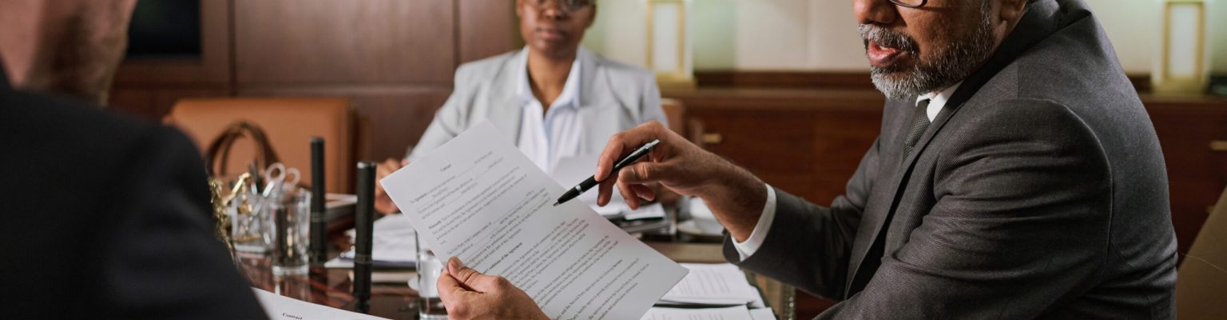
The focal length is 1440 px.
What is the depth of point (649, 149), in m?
1.710
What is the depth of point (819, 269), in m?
1.842
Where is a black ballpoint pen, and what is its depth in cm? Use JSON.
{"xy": [616, 169], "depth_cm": 169.5}
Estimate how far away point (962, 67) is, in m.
1.604
